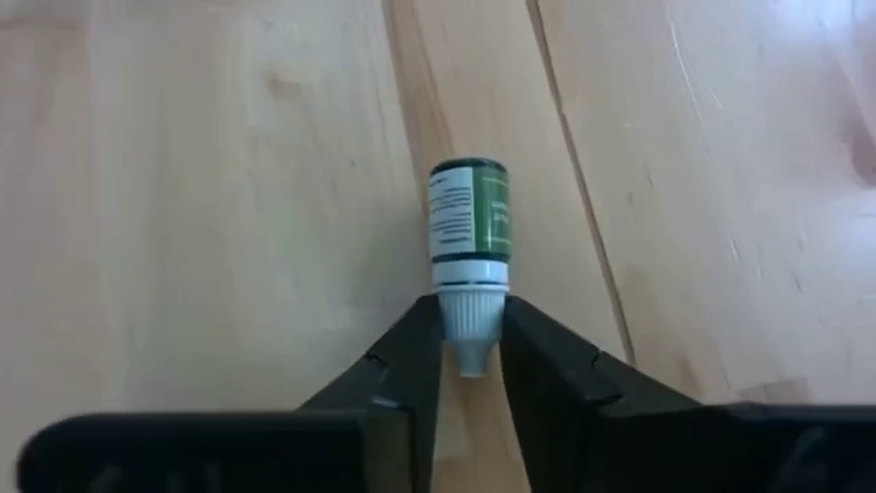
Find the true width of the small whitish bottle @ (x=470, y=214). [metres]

The small whitish bottle @ (x=470, y=214): about 0.017 metres.

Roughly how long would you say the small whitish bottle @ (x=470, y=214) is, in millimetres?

I'd guess 49 millimetres.

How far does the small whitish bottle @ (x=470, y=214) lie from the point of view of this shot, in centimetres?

Its depth is about 9.9 centimetres.

